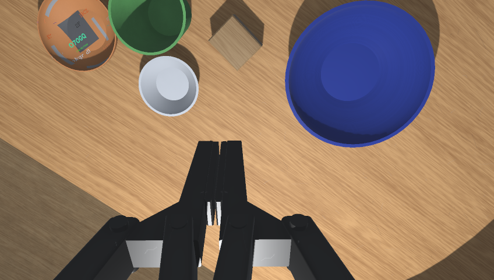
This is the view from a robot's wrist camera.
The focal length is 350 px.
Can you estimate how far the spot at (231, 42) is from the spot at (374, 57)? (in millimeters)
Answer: 189 millimetres.
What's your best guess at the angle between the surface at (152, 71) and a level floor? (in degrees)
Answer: 54 deg.
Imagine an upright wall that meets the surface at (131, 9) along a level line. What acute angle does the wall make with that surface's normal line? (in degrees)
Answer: 81 deg.
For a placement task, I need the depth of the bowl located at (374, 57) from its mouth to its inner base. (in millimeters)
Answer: 48 millimetres.
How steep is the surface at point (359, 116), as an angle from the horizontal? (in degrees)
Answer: 39 deg.
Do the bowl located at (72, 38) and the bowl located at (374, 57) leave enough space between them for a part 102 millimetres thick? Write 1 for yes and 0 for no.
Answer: 1
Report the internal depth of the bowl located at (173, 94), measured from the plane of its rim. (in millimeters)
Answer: 20 millimetres.
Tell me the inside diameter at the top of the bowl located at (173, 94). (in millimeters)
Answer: 75 millimetres.
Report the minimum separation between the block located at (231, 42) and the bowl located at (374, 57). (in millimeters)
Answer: 38 millimetres.
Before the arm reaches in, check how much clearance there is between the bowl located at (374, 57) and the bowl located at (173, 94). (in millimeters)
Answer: 117 millimetres.
